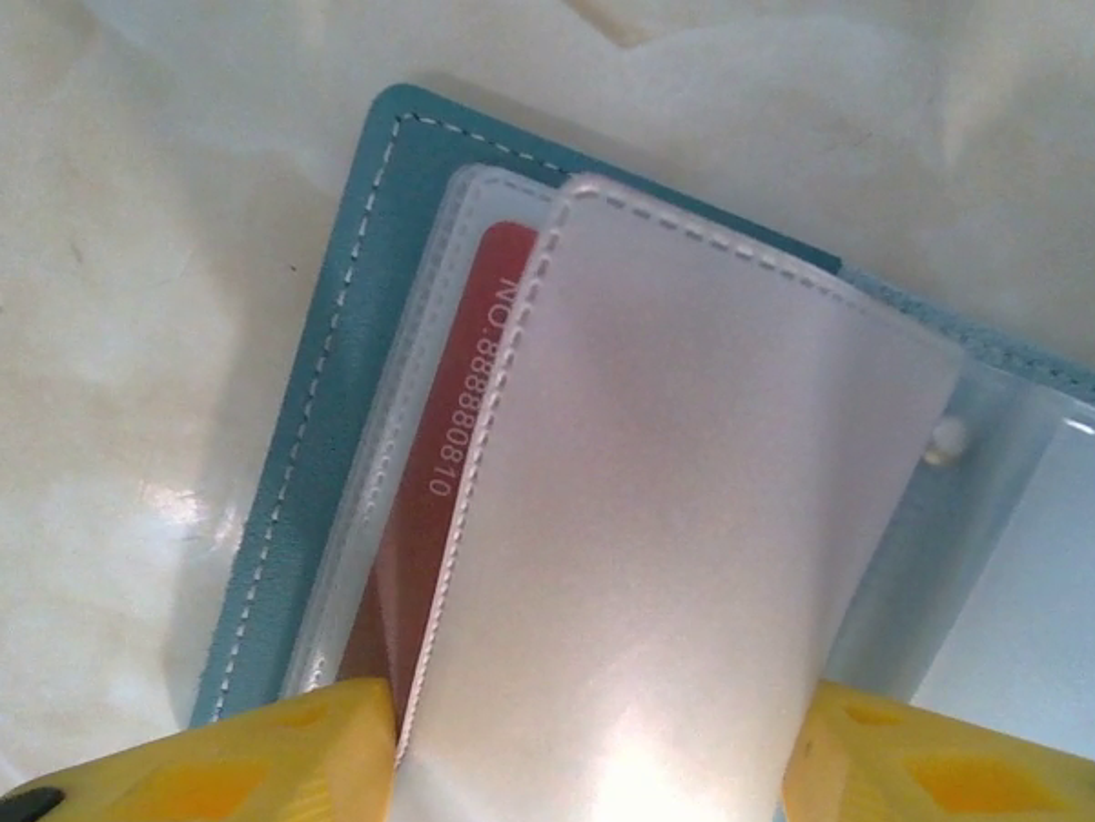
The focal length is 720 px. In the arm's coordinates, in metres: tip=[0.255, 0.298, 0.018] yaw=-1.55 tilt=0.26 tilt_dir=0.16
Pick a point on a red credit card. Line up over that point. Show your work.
Red credit card: pixel (407, 565)
Going straight down, the gripper lands at: (588, 716)
Offset right in the picture ≈ -0.023 m
Offset up in the picture ≈ 0.020 m
Picture right, in the arm's axes = (cos(yaw), sin(yaw)) = (cos(-1.55), sin(-1.55)) = (0.021, -1.000)
Picture up, in the arm's axes = (-sin(yaw), cos(yaw)) = (1.000, 0.021)
Move = offset right · picture right + offset up · picture up = -0.023 · (0.021, -1.000) + 0.020 · (1.000, 0.021) = (0.020, 0.023) m
New position = tip + move = (0.255, 0.298) + (0.020, 0.023) = (0.275, 0.321) m
Length of the move = √(0.020² + 0.023²) = 0.030 m
Lined up before the move (within 0.02 m)? 0.030 ≥ 0.02, so no
